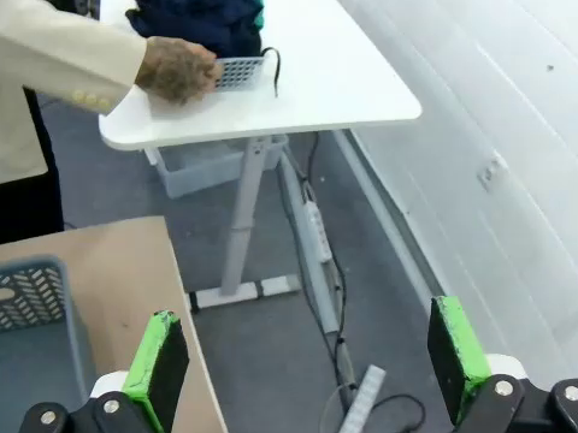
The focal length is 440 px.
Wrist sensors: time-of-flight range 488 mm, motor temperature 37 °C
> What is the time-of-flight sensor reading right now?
488 mm
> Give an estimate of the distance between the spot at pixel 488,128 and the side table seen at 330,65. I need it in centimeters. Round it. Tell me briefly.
roughly 65 centimeters
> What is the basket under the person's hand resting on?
A white tabletop
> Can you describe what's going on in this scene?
A person in a cream-coloured jacket reaches toward a small basket holding dark fabric on a white table. Power strips and cables run along the grey floor beside a white wall, and another basket sits on a brown surface in the lower left. The gripper's two green-and-black fingers show at the bottom of the view.
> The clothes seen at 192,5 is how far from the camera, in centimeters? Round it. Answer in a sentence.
The clothes seen at 192,5 sit about 66 centimeters away.
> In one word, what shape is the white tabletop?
Rectangular
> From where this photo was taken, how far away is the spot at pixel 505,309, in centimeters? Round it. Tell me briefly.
Around 128 centimeters.
